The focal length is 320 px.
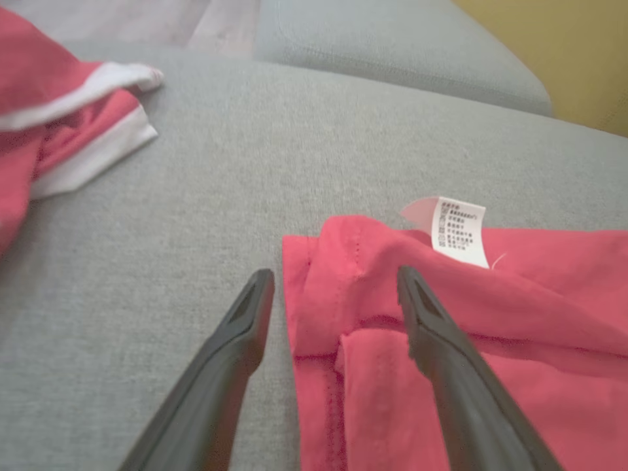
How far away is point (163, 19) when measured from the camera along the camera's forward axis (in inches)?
51.91

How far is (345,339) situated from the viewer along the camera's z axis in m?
0.108

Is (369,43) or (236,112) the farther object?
(369,43)

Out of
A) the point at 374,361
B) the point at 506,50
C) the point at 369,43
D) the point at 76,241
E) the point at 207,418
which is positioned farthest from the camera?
the point at 506,50

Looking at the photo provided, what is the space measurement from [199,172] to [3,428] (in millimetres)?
140

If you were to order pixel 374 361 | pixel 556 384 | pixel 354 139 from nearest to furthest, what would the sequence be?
1. pixel 374 361
2. pixel 556 384
3. pixel 354 139

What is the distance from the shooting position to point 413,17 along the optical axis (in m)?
0.608

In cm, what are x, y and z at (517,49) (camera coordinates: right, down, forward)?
(49.0, -45.1, 74.2)

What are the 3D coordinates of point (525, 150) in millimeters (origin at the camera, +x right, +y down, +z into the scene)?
(197, -79, 285)

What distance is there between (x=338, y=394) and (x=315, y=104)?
0.769 ft

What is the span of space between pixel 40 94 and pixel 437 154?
250 mm

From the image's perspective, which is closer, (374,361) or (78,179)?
(374,361)

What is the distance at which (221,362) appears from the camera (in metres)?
0.071

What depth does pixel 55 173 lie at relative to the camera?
16.4cm

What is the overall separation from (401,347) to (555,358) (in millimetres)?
99

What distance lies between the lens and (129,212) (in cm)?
16.6

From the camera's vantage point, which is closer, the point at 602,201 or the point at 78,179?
the point at 78,179

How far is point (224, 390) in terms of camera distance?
0.219 feet

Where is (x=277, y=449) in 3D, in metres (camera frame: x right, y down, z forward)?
(-0.013, 0.077, 0.111)

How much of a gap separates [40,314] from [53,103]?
0.113 meters

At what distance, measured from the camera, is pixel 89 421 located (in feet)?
0.355

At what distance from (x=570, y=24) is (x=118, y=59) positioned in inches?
31.98

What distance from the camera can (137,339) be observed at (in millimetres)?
127
